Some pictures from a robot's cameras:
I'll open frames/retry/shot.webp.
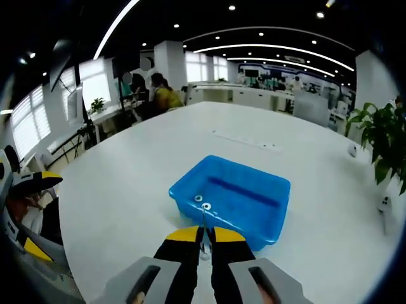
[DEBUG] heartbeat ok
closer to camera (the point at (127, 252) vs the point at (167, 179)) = point at (127, 252)
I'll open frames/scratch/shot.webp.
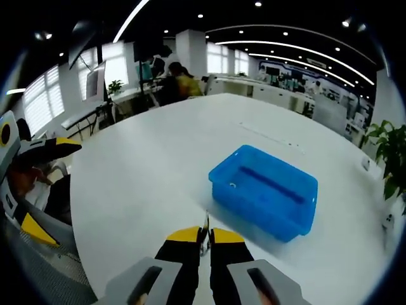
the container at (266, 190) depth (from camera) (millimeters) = 234
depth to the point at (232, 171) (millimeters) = 256
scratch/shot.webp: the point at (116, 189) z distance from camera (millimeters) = 234
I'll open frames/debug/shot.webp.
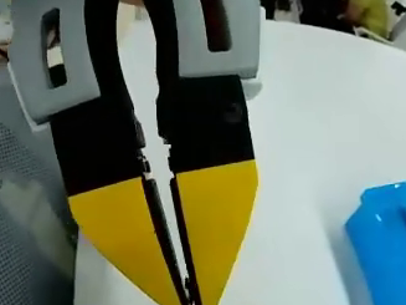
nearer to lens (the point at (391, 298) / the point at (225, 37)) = point at (225, 37)
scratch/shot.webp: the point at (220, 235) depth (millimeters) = 86
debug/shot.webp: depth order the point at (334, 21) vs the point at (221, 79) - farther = point at (334, 21)
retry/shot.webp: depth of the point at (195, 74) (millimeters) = 4572
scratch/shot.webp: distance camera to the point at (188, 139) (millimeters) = 388
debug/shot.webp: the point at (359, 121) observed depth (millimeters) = 369
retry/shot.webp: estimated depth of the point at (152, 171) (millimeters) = 325
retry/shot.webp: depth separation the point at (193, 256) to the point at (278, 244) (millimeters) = 95
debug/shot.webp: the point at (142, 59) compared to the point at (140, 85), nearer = point at (140, 85)
